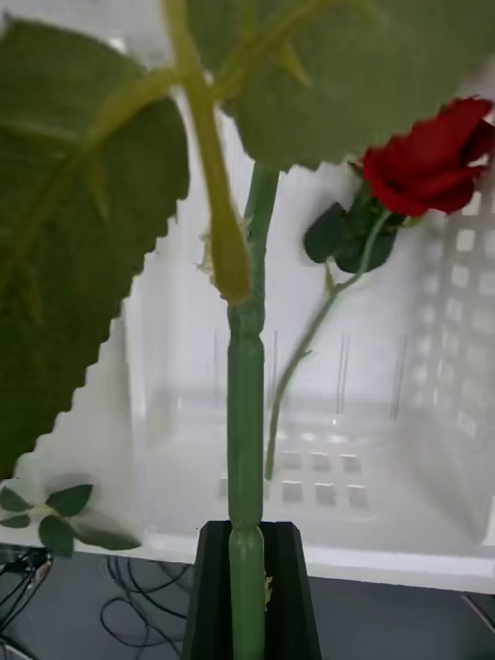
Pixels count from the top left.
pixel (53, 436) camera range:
16in
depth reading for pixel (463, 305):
11in
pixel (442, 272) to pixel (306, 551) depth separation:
2in
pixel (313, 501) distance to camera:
12in
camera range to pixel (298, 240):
13in
